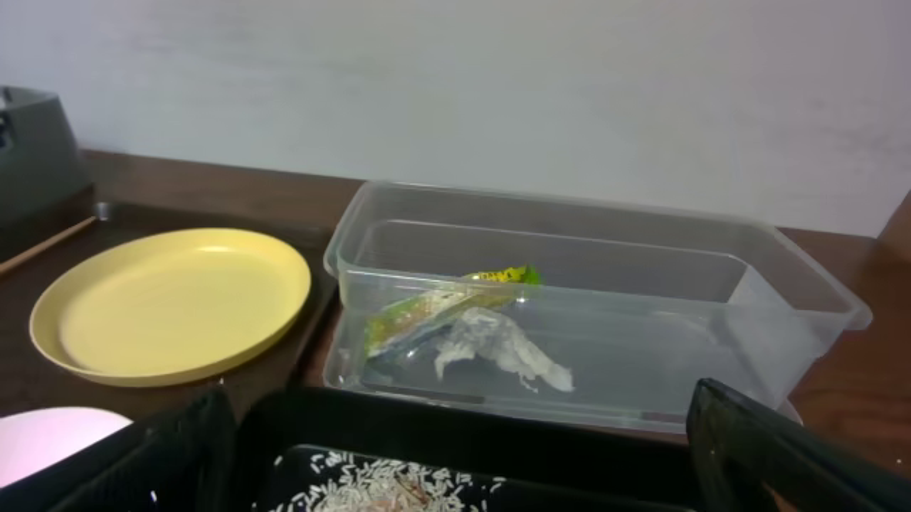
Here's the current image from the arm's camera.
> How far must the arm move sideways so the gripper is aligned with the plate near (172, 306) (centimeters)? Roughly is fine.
left: 22 cm
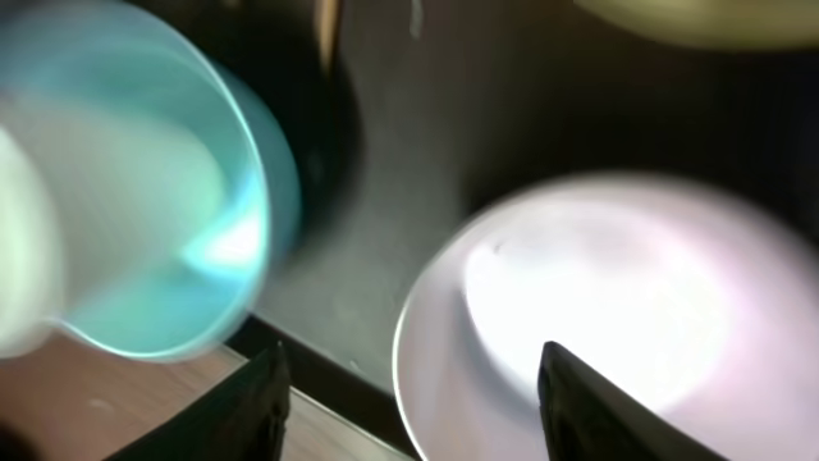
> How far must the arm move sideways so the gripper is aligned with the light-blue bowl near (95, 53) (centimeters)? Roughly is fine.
left: 11 cm
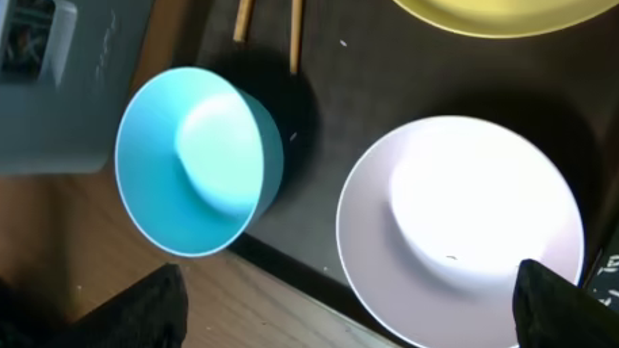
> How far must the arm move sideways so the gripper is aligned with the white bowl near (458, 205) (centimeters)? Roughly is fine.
right: 7 cm
